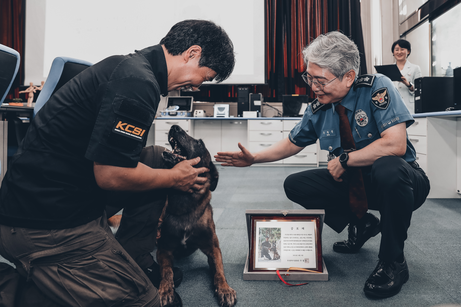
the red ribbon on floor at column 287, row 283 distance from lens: 108.2 centimetres
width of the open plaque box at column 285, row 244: 25.2 centimetres
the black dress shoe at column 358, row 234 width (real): 9.5 centimetres
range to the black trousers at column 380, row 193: 103.5 centimetres
